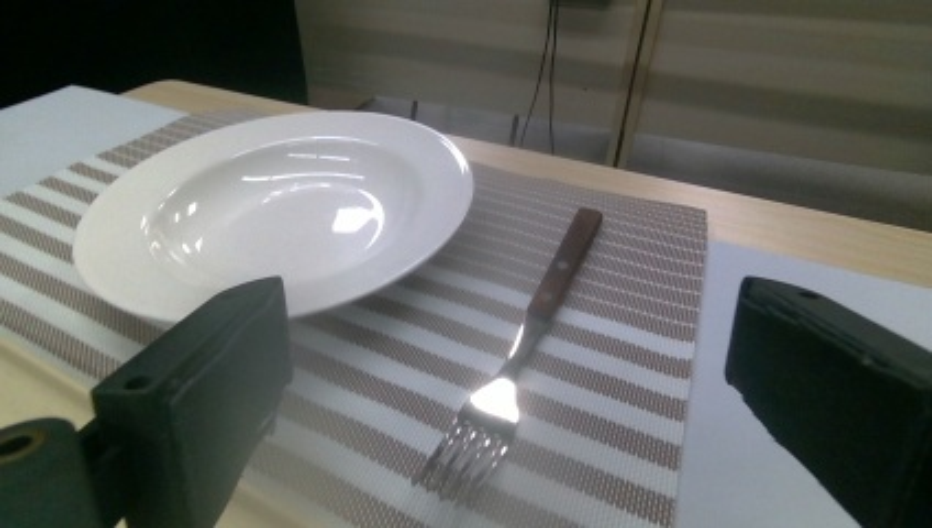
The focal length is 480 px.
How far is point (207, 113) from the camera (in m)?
0.44
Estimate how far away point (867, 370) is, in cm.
6.4
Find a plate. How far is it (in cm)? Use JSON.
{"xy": [319, 199], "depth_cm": 31.3}
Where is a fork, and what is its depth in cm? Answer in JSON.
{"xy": [467, 456], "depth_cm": 18.4}
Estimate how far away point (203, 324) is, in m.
0.07
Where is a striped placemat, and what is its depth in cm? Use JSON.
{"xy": [398, 350], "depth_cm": 22.4}
